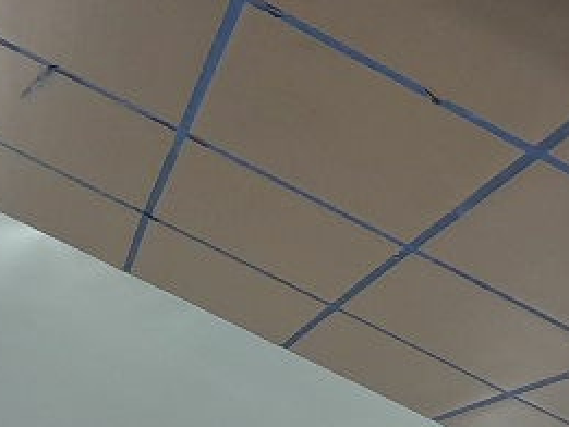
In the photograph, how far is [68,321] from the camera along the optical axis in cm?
239.7

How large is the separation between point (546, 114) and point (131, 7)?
0.319m

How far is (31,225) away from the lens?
1.344 m

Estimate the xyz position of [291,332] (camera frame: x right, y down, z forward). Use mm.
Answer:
(9, 155, 1312)

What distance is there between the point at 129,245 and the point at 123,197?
146 millimetres

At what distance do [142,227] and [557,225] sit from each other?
534 mm

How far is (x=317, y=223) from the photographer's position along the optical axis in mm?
988

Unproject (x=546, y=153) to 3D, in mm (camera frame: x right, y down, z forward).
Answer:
(188, -43, 735)

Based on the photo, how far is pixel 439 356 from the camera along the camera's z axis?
3.856 ft

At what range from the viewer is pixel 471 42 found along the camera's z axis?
2.160ft

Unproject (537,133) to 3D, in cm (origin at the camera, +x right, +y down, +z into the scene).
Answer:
(17.7, -5.5, 71.8)

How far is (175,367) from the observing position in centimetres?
240.3

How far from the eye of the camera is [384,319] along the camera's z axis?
44.73 inches

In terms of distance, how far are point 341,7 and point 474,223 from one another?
0.263m

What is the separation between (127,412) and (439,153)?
1720 millimetres

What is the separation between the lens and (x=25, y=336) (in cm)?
237.3

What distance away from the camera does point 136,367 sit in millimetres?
2390

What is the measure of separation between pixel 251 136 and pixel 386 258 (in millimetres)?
200
